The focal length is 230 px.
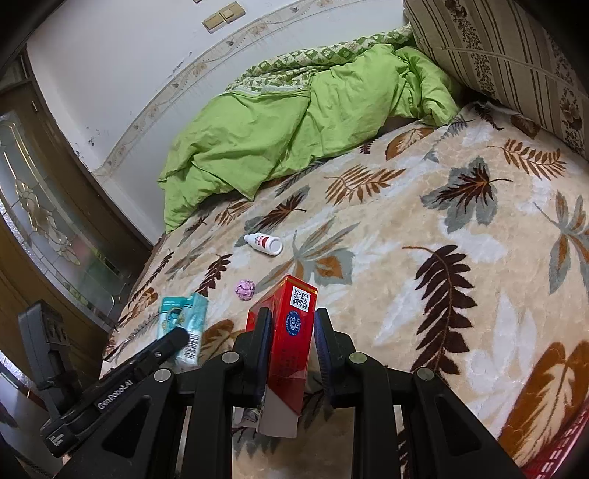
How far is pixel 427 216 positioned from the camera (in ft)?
0.808

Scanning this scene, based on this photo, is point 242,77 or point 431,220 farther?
point 242,77

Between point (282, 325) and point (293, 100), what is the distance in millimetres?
619

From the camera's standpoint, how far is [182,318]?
0.650ft

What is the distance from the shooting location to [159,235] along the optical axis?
118.1 cm

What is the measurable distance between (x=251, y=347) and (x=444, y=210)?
0.901 ft

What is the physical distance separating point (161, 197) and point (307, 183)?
91.9cm

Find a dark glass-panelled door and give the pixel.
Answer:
[48, 228]

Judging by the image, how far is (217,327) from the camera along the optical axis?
0.306 meters

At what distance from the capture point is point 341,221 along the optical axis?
13.26 inches

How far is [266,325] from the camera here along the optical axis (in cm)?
10.5

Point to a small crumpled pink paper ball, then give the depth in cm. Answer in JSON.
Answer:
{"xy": [244, 289], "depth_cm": 31.7}

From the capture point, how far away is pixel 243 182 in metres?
0.579

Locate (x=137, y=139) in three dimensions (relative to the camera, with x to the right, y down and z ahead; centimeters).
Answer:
(-76.9, -57.3, 83.2)

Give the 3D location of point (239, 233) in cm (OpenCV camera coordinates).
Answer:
(-11.2, -4.5, 48.2)

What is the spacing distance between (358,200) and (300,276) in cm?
15.8

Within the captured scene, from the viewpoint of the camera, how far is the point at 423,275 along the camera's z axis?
19.8 cm

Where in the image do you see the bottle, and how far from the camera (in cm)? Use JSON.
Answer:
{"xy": [264, 243], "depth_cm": 35.5}

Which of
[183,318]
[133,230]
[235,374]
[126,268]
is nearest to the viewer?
[235,374]

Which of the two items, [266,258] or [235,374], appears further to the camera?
[266,258]

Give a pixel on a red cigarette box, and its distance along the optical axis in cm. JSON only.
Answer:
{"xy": [292, 331], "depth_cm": 11.5}
